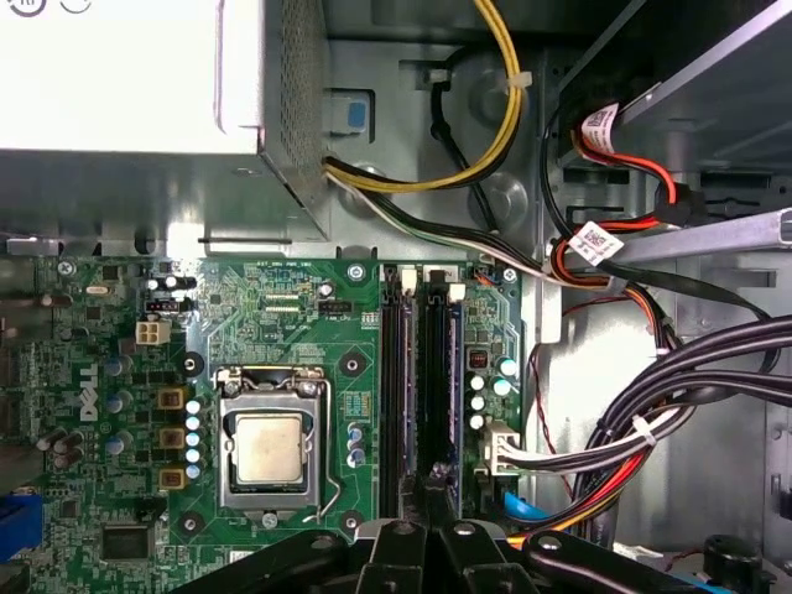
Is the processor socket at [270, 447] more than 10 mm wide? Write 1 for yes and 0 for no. 1
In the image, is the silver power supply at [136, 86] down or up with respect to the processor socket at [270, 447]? up
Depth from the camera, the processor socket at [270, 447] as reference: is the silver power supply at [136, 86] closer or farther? closer
